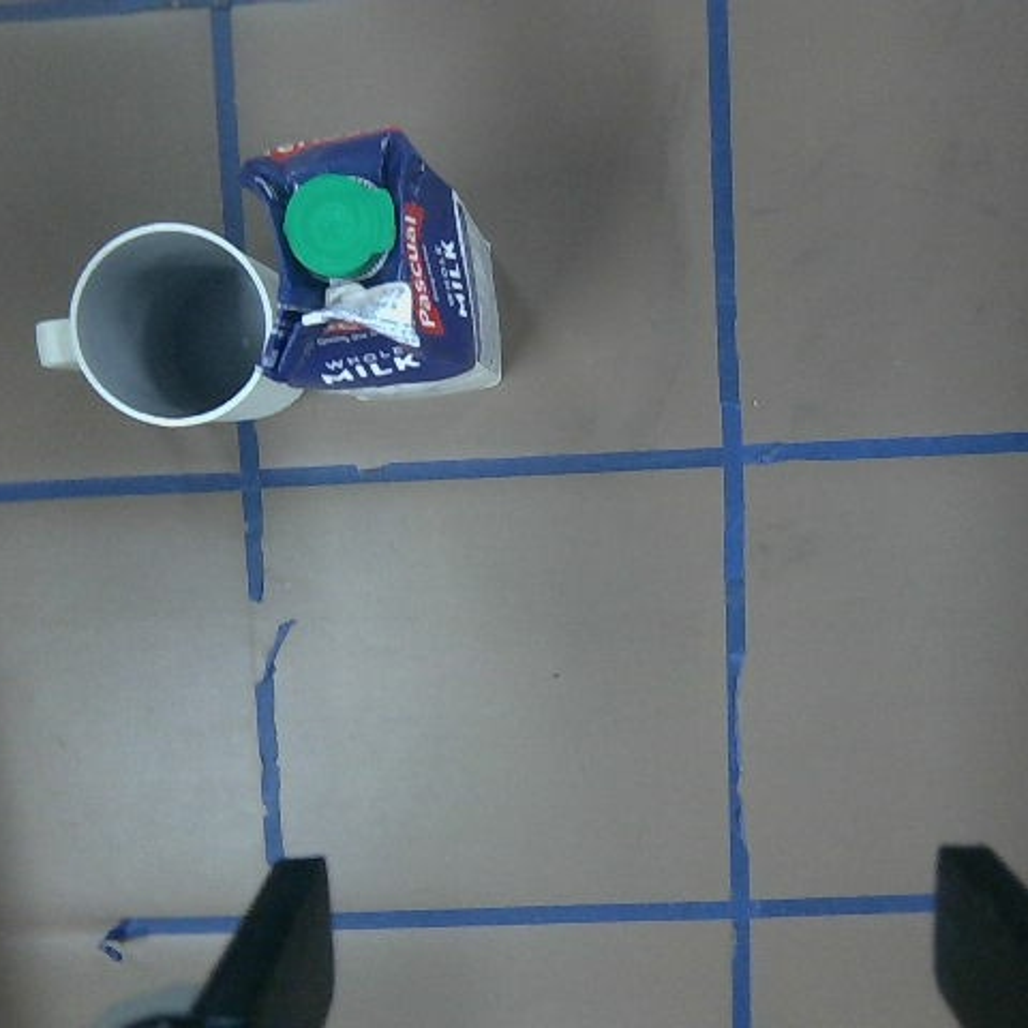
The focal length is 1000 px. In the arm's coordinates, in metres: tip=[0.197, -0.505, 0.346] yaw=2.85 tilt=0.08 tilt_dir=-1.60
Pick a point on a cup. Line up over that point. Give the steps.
Cup: at (165, 330)
Where the gripper would land: (594, 606)
Error right in the picture ≈ -0.203 m
Error up in the picture ≈ 0.141 m
Picture right, in the arm's axes = (cos(yaw), sin(yaw)) = (cos(2.85), sin(2.85)) = (-0.958, 0.287)
Picture up, in the arm's axes = (-sin(yaw), cos(yaw)) = (-0.287, -0.958)
Move = error right · picture right + error up · picture up = -0.203 · (-0.958, 0.287) + 0.141 · (-0.287, -0.958) = (0.154, -0.193) m
New position = tip + move = (0.197, -0.505) + (0.154, -0.193) = (0.351, -0.698) m
Distance to move = √(0.154² + (-0.193)²) = 0.247 m
Lined up already (within 0.02 m)? 0.247 ≥ 0.02, so no
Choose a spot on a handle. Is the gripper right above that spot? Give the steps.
Handle: at (50, 333)
Where the gripper would land: (594, 606)
Error right in the picture ≈ -0.224 m
Error up in the picture ≈ 0.130 m
Picture right, in the arm's axes = (cos(yaw), sin(yaw)) = (cos(2.85), sin(2.85)) = (-0.958, 0.287)
Picture up, in the arm's axes = (-sin(yaw), cos(yaw)) = (-0.287, -0.958)
Move = error right · picture right + error up · picture up = -0.224 · (-0.958, 0.287) + 0.130 · (-0.287, -0.958) = (0.177, -0.189) m
New position = tip + move = (0.197, -0.505) + (0.177, -0.189) = (0.374, -0.694) m
Distance to move = √(0.177² + (-0.189)²) = 0.259 m
Lined up (within 0.02 m)? 0.259 ≥ 0.02, so no
